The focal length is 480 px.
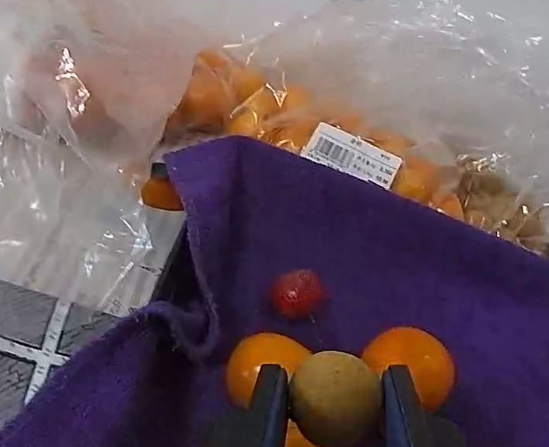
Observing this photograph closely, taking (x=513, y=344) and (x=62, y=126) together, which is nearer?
(x=62, y=126)

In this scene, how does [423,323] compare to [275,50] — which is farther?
[275,50]

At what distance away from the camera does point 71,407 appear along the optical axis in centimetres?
11.2

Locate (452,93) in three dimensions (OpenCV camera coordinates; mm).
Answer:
(125, -96, 318)

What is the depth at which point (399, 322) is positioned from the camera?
0.744 feet

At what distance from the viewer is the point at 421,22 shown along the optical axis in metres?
0.279

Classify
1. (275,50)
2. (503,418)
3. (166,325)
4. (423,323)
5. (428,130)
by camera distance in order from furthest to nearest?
1. (428,130)
2. (275,50)
3. (423,323)
4. (503,418)
5. (166,325)

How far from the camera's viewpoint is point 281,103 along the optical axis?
29.7 centimetres

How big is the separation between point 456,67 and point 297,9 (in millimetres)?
126

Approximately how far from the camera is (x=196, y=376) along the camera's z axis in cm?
16.6

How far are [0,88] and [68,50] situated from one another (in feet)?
0.127

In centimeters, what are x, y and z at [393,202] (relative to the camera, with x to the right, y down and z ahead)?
(6.4, -1.1, 25.3)

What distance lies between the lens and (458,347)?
227mm

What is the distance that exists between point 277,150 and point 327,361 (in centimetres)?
15.9

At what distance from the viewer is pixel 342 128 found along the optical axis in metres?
0.299

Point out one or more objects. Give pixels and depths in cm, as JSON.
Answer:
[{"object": "round yellow-green fruit", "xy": [335, 399], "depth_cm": 10.0}]

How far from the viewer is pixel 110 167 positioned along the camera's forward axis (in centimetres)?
20.6

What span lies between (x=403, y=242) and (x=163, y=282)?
14.3cm
